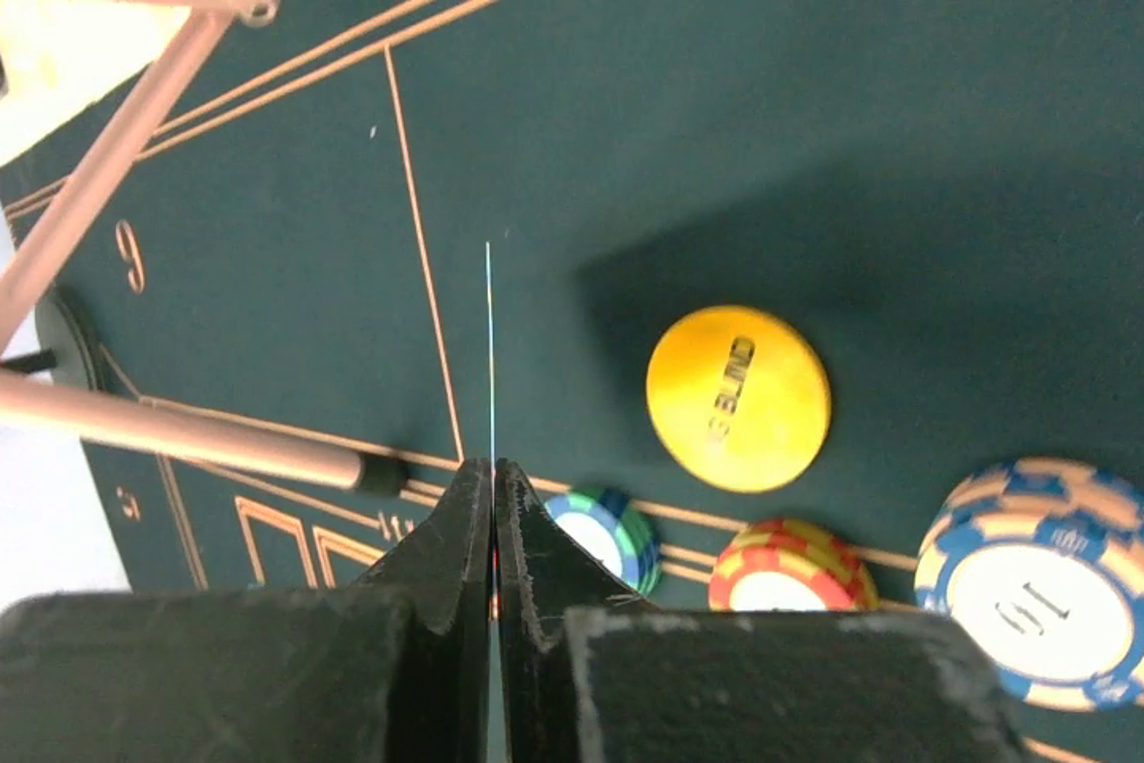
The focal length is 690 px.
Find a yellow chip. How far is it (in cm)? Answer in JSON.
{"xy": [738, 385], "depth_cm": 17.2}
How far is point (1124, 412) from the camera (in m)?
0.126
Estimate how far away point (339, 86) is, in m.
0.250
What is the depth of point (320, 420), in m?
0.329
